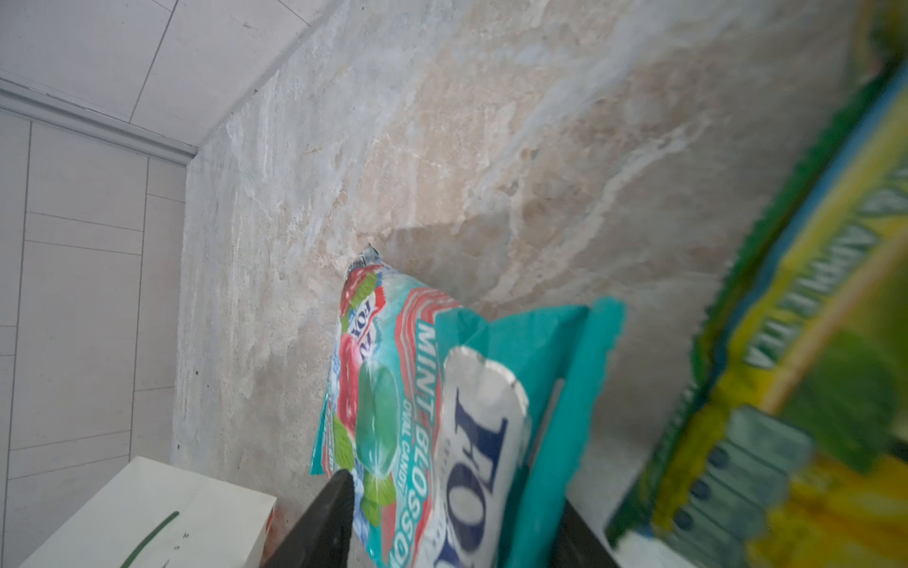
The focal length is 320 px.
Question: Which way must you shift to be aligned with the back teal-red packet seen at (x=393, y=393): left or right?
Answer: Left

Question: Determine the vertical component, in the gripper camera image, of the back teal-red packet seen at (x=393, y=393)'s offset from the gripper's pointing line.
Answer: Up by 0.3 cm

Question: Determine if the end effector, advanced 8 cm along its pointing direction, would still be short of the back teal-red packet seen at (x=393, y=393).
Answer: No

